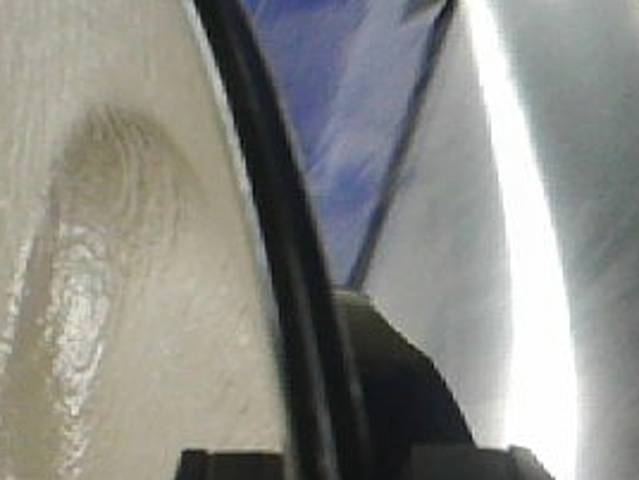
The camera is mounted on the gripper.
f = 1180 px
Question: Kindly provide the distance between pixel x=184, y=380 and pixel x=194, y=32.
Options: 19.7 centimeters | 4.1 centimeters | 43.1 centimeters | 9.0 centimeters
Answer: 9.0 centimeters

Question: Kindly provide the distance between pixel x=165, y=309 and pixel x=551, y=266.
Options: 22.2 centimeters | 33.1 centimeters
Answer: 22.2 centimeters

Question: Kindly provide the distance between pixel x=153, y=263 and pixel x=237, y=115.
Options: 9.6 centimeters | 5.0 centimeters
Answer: 9.6 centimeters

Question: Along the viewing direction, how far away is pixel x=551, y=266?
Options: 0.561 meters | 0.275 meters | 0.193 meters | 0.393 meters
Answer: 0.393 meters

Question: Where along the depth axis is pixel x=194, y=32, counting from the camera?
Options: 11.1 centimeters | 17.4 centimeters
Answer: 11.1 centimeters

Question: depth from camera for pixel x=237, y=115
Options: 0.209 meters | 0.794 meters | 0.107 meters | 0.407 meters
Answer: 0.107 meters

